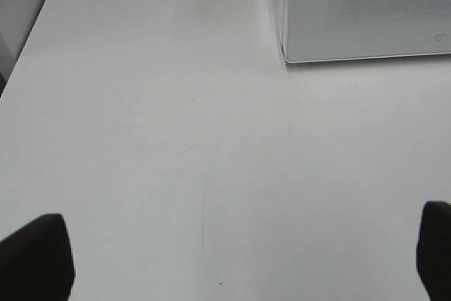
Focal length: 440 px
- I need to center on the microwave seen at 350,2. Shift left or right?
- right
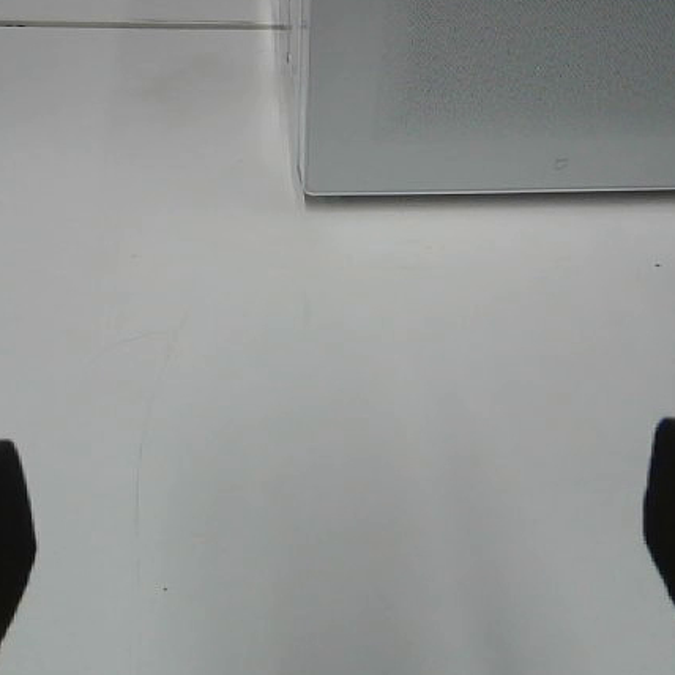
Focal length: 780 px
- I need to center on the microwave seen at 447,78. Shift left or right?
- right
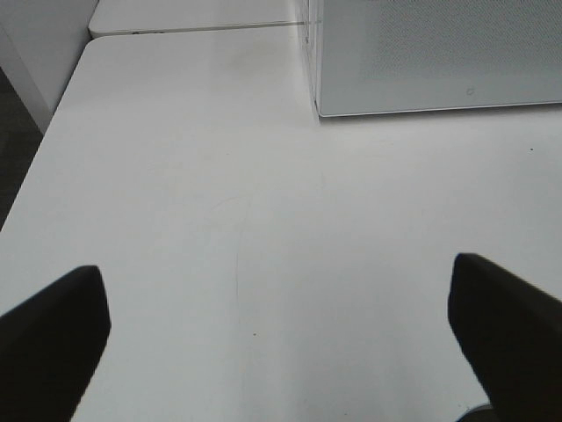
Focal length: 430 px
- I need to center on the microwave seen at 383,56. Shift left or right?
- right
